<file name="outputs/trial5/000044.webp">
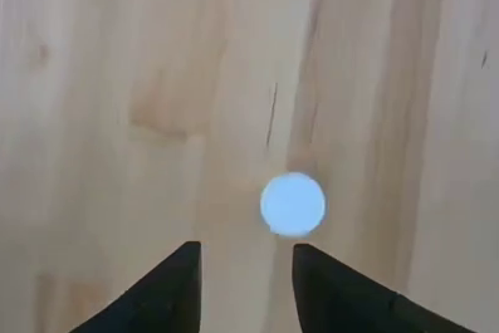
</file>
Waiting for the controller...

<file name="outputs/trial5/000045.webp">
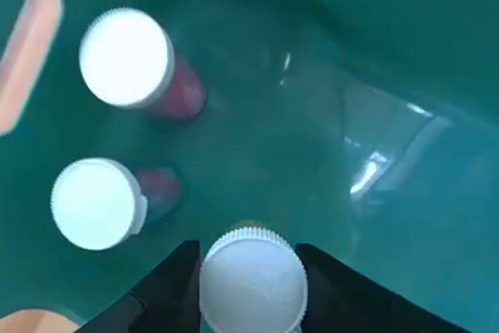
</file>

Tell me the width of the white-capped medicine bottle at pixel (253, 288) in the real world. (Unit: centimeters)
2.7 centimeters

